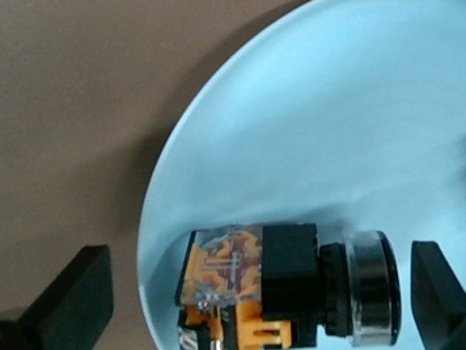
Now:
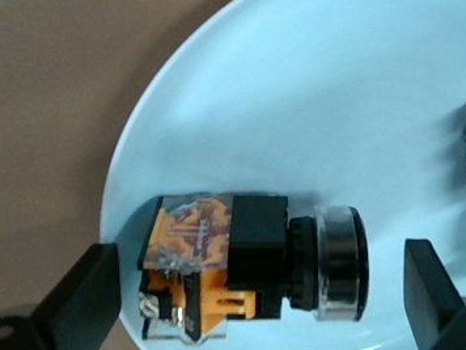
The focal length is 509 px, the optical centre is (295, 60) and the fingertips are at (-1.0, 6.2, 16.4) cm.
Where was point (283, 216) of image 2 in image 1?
[313, 244]
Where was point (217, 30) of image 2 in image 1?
[237, 68]
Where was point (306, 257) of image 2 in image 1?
[338, 284]
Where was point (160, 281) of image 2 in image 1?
[197, 315]
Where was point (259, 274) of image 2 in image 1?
[293, 303]
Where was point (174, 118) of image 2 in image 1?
[202, 155]
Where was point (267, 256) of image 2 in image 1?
[300, 285]
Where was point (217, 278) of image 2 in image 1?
[253, 310]
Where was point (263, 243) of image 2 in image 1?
[295, 272]
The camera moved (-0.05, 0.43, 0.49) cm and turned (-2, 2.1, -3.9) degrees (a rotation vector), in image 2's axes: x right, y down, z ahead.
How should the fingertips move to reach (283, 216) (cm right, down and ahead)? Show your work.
Same point in image 1: (313, 244)
Lens distortion: small
With the camera's turn undone = (313, 244) rotated by (2, -2.1, 3.9) degrees = (282, 224)
Disparity in y = 224 - 216 = 8 px, too small to triangulate
Estimated depth ≈ 16.0 cm
Right of the camera = (x - centre x) × depth / focal length = (283 - 295) × 16.0 / 509 = -0.4 cm
Down from the camera = (y - centre y) × depth / focal length = (216 - 60) × 16.0 / 509 = 4.9 cm
From the fingertips = (right, down, depth) - fingertips = (-0.4, 4.9, 16.0) - (-1.0, 6.2, 16.4) = (0.6, -1.3, -0.4) cm
Between the fingers? maybe
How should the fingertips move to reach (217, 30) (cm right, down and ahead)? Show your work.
Same point in image 1: (237, 68)
Lens distortion: small
With the camera's turn undone = (237, 68) rotated by (2, -2.1, 3.9) degrees = (218, 46)
Disparity in y = 46 - 30 = 16 px
Pixels from centre = 46 - 60 = -14 px
Depth = (focal length × move down - pixels from centre × move ahead) / disparity = (509 × 0.43 - (-14) × 0.49) / 16 = (218.87 - (-6.86)) / 16 = 225.73 / 16 = 14.1 cm
Right of the camera = (x - centre x) × depth / focal length = (217 - 295) × 14.1 / 509 = -2.2 cm
Down from the camera = (y - centre y) × depth / focal length = (30 - 60) × 14.1 / 509 = -0.8 cm
From the fingertips = (right, down, depth) - fingertips = (-2.2, -0.8, 14.1) - (-1.0, 6.2, 16.4) = (-1.2, -7.0, -2.3) cm
Between the fingers? no
